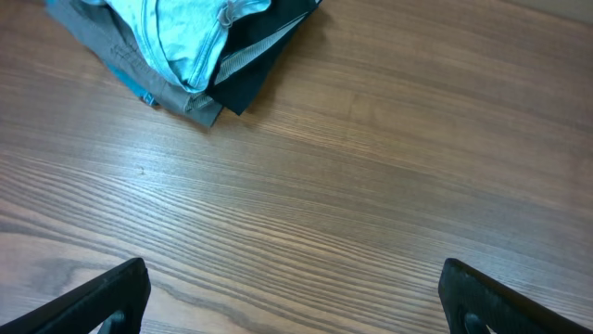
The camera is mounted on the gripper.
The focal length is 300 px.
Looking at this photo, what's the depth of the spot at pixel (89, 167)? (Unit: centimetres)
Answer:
I'd say 39cm.
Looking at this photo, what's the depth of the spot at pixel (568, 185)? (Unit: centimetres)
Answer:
I'd say 46cm.
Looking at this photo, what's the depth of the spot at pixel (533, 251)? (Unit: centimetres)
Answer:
I'd say 43cm.
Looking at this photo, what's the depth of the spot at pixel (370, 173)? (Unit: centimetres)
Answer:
I'd say 43cm.
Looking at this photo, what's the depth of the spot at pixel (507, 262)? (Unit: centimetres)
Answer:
I'd say 42cm.
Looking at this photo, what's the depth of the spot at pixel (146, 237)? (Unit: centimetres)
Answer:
I'd say 38cm.
